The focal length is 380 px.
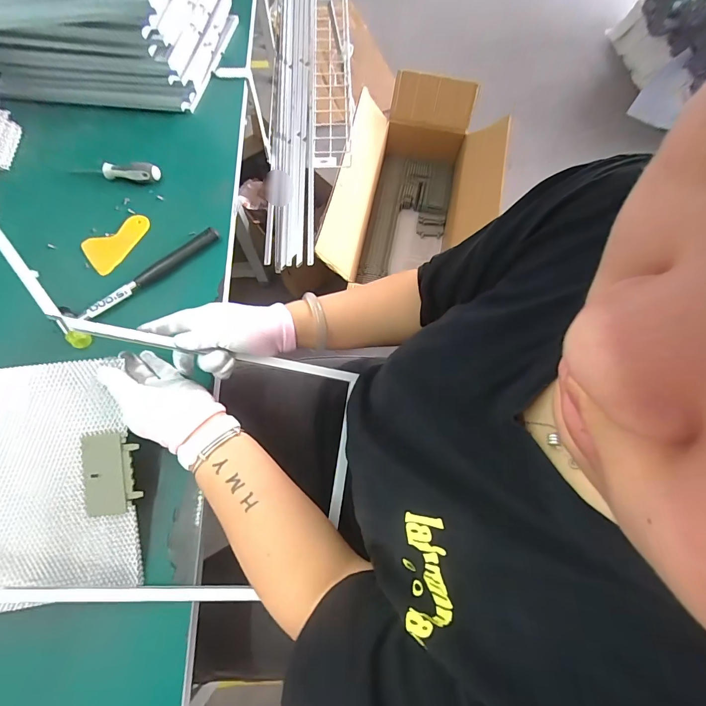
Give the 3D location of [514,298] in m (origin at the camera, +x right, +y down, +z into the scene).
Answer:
(0.120, -0.041, 0.278)

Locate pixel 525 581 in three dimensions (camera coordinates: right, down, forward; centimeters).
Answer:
(8.8, 11.6, 19.1)

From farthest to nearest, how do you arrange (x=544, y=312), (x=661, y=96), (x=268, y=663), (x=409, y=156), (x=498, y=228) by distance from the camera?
(x=661, y=96) > (x=409, y=156) > (x=268, y=663) > (x=498, y=228) > (x=544, y=312)

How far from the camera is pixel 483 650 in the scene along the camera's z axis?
19.3cm

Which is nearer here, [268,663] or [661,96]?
[268,663]

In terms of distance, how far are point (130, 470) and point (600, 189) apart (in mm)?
494

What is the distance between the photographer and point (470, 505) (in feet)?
0.778

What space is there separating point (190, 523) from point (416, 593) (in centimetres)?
28.9

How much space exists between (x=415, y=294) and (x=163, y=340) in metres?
0.308

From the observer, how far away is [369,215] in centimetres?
114.8

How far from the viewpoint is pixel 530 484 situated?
0.227 metres

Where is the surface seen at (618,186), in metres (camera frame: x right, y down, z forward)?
(0.167, -0.105, 0.236)

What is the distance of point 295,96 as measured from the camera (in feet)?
3.008

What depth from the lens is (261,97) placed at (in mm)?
1790

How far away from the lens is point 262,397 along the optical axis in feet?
1.812

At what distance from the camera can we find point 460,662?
196 mm

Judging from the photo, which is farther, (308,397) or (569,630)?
(308,397)

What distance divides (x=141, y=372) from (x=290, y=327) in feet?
0.620

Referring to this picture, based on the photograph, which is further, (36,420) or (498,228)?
(36,420)

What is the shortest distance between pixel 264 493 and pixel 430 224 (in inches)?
42.68

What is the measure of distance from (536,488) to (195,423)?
0.334 meters

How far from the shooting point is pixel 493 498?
23.3cm

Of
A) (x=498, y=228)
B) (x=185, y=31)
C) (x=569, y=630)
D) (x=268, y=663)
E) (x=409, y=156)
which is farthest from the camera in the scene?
(x=409, y=156)
